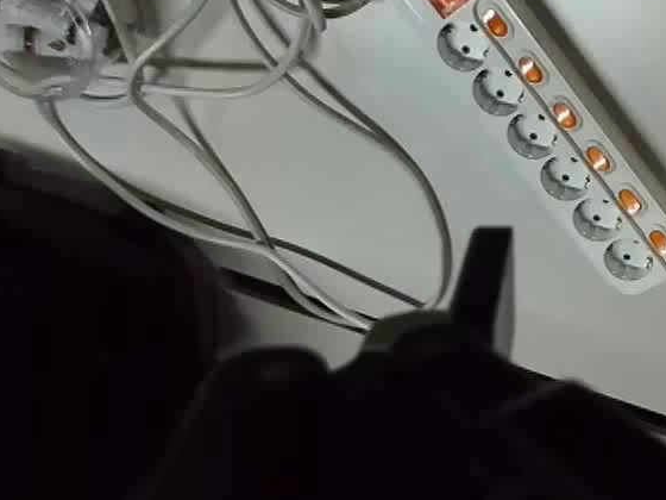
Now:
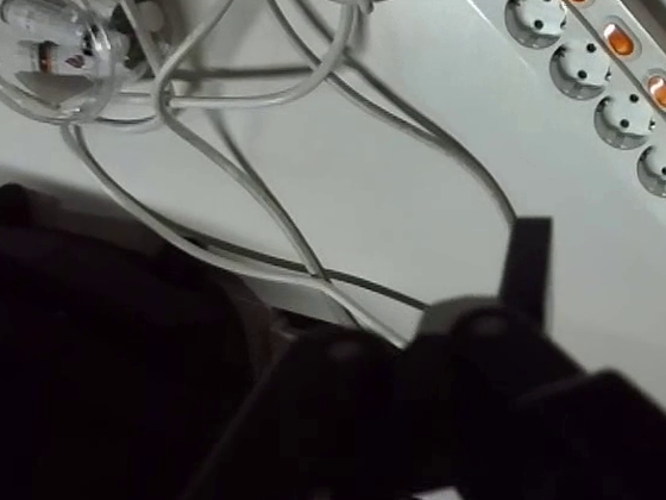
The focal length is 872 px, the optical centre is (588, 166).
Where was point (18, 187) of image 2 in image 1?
out of view
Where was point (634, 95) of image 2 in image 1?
[541, 115]
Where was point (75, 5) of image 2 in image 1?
[62, 0]
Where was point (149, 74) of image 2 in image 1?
[122, 59]
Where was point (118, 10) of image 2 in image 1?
[99, 4]
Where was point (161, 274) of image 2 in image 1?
[120, 233]
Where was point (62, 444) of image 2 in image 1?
[29, 377]
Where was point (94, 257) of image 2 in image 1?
[60, 214]
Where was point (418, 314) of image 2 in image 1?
[349, 281]
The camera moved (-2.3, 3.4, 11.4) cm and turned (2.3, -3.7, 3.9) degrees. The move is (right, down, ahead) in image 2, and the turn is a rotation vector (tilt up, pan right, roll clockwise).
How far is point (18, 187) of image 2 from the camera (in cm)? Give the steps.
Match in image 1: out of view, so can't triangulate
Depth by eye ≈ 74.1 cm
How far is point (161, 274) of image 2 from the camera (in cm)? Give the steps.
Match in image 1: (120, 233)
Lens distortion: small
With the camera's turn undone = (120, 233) rotated by (-2.3, 3.7, -3.9) degrees = (195, 295)
Disparity in x = 195 − 161 = 34 px
Pixels from centre = 195 − 588 = -393 px
Depth = (focal length × move right − pixels from centre × move ahead) / disparity = (872 × (-2.3) − (-393) × 11.4) / 34 = (-2005.6 − (-4480.2)) / 34 = 2474.6 / 34 = 72.8 cm
